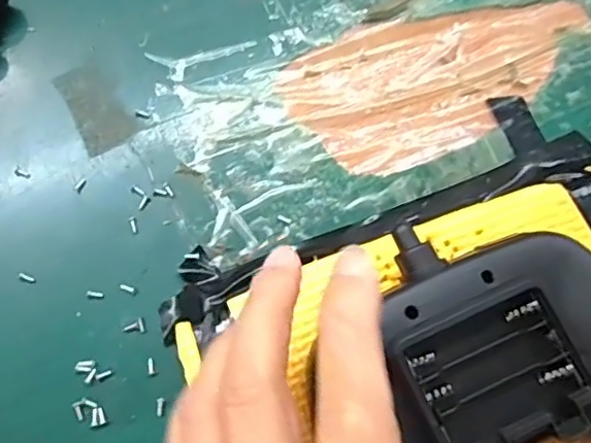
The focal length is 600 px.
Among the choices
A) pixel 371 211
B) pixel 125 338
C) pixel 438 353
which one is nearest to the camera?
pixel 438 353

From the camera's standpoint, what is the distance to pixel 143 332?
24.2 centimetres

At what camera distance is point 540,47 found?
30.3 cm

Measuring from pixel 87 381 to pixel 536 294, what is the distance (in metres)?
0.167

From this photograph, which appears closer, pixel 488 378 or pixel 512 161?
pixel 488 378

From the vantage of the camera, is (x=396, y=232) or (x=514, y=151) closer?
(x=396, y=232)

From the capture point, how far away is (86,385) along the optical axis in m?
0.231

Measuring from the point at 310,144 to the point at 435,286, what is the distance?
3.51 inches

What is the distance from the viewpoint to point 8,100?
0.257 meters

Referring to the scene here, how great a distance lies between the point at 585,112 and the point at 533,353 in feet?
0.439

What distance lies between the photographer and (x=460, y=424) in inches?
8.18

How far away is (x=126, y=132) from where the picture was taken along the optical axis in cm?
26.1

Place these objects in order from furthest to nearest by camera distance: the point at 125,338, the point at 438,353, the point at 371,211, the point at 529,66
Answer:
1. the point at 529,66
2. the point at 371,211
3. the point at 125,338
4. the point at 438,353

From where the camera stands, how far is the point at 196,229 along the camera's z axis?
0.256 metres

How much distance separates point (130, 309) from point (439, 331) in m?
0.120

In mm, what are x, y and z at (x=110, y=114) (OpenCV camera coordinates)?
(-85, -49, 262)

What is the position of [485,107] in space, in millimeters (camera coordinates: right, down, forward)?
(85, -53, 290)

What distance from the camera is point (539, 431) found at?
8.20 inches

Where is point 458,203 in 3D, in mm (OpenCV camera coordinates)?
(69, -9, 275)

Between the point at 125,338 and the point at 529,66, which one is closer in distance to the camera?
the point at 125,338

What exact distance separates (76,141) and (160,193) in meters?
0.046

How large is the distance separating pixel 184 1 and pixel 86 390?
0.609 ft

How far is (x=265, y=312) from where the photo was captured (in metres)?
0.173
